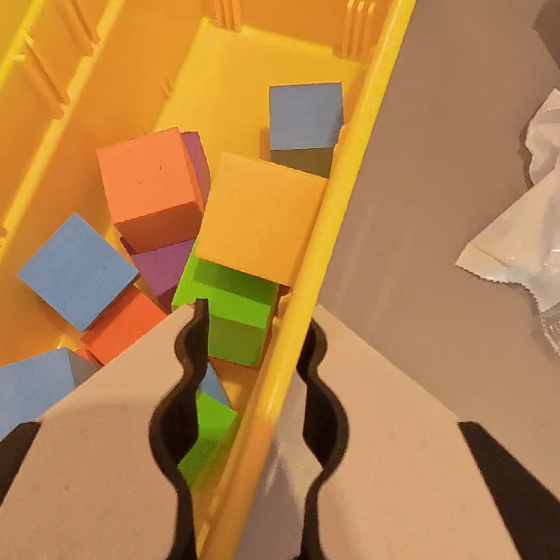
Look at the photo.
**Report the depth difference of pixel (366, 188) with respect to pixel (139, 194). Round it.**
The extra depth of pixel (366, 188) over pixel (139, 194) is 6 inches.

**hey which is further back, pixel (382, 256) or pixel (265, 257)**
Of pixel (382, 256) and pixel (265, 257), the camera is farther from pixel (382, 256).

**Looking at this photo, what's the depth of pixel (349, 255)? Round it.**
The image puts pixel (349, 255) at a depth of 12 inches.

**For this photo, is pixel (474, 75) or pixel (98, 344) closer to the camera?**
In the depth comparison of pixel (474, 75) and pixel (98, 344), the closer one is pixel (98, 344).

